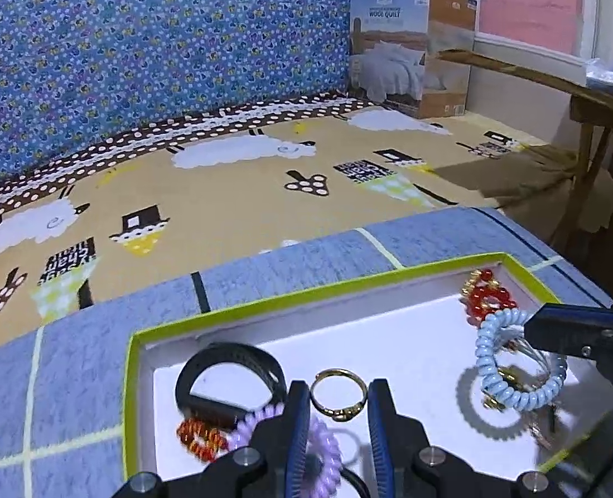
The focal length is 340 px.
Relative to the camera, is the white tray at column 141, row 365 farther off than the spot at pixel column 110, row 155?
no
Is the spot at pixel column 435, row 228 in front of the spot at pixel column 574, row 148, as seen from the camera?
yes
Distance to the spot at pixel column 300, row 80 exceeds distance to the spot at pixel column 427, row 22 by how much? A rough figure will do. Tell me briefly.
364 millimeters farther.
